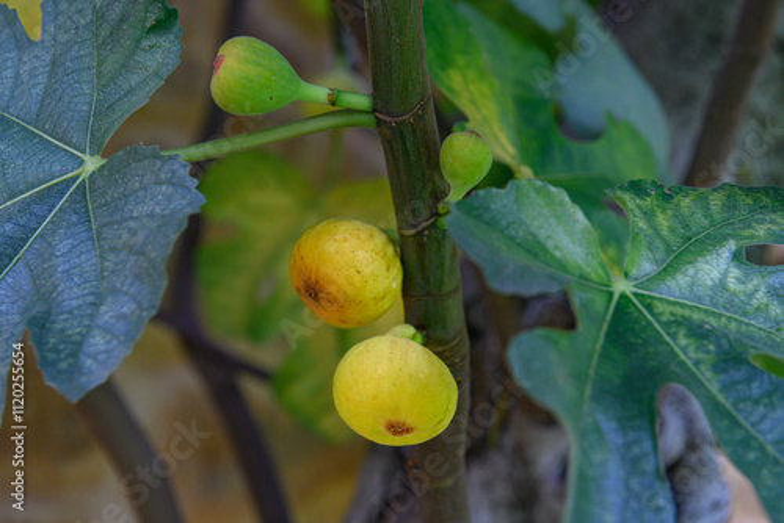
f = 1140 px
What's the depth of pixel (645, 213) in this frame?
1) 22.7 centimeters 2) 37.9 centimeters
2
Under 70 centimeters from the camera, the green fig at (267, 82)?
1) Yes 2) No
1
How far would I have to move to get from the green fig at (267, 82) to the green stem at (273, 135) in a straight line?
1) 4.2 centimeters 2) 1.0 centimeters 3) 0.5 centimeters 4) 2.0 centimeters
4
